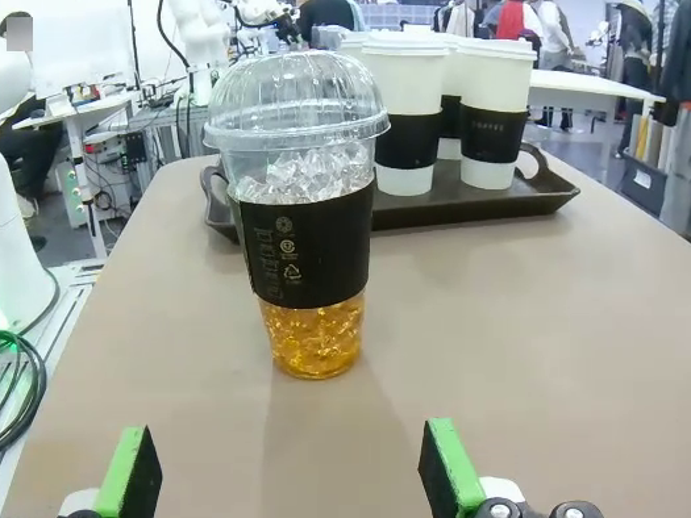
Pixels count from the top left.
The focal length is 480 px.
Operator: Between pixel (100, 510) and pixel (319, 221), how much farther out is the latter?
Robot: By about 0.114 m.
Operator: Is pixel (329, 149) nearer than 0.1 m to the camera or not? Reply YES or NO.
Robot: NO
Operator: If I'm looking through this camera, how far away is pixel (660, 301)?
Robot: It's roughly 0.284 m from the lens.
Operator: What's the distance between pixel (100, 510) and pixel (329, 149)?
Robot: Estimated: 0.153 m.
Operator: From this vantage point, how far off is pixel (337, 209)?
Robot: Close to 0.204 m.
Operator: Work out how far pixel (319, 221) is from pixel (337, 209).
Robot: Roughly 0.009 m in a straight line.
